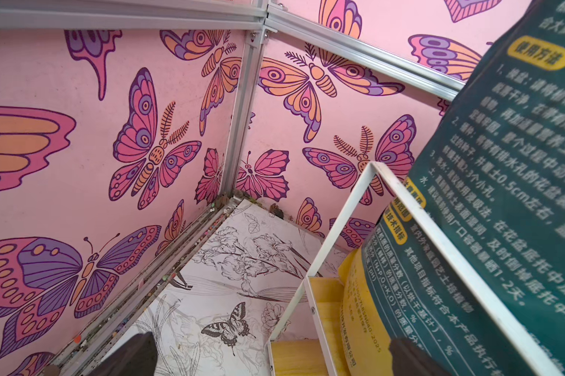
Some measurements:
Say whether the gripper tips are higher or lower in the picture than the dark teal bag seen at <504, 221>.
lower
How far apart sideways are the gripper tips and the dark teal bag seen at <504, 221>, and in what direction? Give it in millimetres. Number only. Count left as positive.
-112
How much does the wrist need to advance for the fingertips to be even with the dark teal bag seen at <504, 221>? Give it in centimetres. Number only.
4.2
